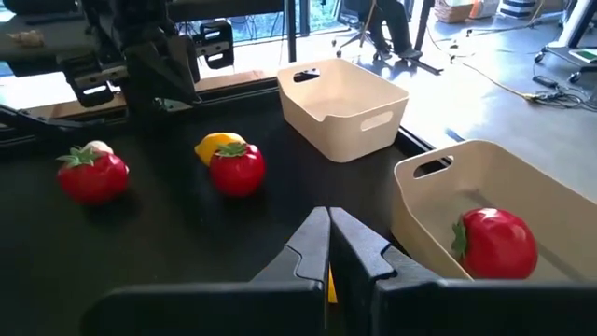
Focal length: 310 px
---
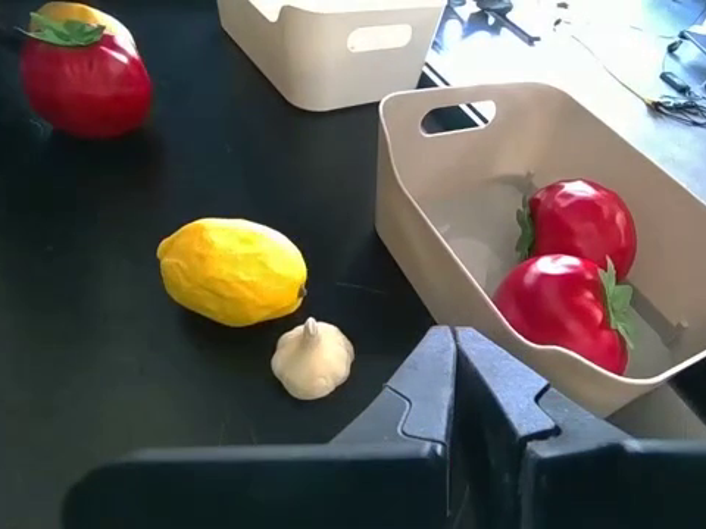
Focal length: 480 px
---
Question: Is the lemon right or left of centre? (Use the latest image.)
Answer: left

